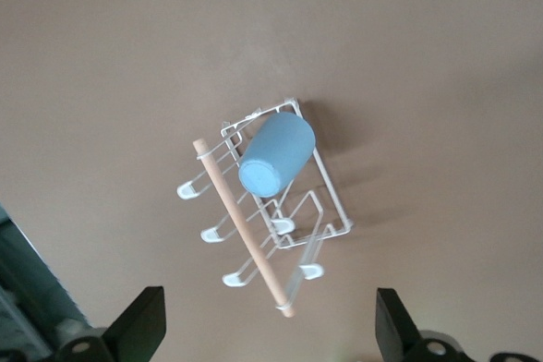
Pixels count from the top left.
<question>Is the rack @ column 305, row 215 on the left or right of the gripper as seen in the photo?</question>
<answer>My answer: right.</answer>
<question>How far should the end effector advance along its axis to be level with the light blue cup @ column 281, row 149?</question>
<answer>Approx. 25.4 cm.</answer>
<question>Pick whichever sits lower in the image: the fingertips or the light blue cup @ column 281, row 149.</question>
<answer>In the image, the fingertips appear lower than the light blue cup @ column 281, row 149.</answer>
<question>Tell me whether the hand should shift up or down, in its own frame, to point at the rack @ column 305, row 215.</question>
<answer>In the gripper's own frame, the vertical direction toward the rack @ column 305, row 215 is down.</answer>
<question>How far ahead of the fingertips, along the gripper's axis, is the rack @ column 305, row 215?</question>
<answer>43.0 cm forward.</answer>
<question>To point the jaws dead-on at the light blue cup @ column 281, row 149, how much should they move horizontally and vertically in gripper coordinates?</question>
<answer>Move the gripper 0.4 cm left and 6.9 cm up.</answer>
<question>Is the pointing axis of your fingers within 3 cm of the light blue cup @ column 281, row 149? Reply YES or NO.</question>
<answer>NO.</answer>
